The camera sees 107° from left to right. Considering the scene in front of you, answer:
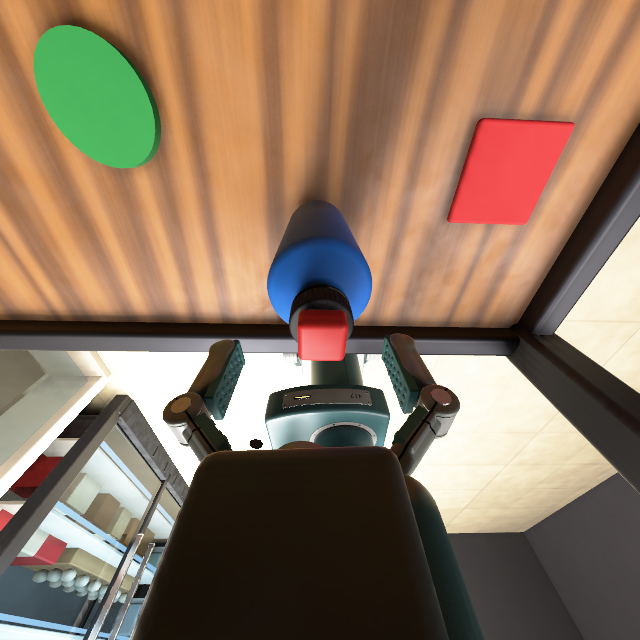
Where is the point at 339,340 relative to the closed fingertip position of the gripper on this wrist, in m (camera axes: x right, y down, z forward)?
(0.012, -0.005, -0.017)

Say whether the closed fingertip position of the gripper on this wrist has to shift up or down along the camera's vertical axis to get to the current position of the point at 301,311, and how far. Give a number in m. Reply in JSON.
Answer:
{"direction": "up", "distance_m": 0.018}

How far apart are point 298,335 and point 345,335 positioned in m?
0.020

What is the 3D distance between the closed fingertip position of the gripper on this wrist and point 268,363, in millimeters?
1523

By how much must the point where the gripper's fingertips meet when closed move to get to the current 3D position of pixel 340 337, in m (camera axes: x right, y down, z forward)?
(0.012, -0.006, -0.018)

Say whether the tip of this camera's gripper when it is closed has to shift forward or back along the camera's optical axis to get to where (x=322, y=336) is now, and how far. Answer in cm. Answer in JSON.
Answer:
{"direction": "back", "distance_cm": 1.8}

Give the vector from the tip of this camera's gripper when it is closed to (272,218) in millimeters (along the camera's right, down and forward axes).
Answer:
(-49, -127, 144)

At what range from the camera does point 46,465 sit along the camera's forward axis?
156.6cm

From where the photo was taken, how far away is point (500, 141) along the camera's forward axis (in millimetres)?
221

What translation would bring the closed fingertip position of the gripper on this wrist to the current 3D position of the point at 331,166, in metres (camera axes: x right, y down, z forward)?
(0.015, -0.168, 0.118)

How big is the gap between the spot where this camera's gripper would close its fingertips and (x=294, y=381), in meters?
1.628

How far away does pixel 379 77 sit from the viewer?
202mm

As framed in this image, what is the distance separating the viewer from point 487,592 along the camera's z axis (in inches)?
125.31

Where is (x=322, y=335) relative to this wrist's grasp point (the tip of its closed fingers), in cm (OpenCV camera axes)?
(0.5, -0.7, -1.9)

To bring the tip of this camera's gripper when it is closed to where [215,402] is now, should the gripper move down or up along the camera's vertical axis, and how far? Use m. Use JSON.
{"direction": "down", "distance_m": 0.017}

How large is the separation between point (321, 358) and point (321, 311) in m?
0.022

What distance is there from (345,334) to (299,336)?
0.065ft

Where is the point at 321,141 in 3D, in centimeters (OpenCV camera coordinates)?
(0.1, -17.1, 22.6)

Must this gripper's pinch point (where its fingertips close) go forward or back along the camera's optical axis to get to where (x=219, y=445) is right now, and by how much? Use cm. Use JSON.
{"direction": "back", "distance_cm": 4.7}

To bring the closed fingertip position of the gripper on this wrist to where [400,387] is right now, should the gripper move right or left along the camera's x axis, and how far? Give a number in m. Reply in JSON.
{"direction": "right", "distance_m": 0.036}
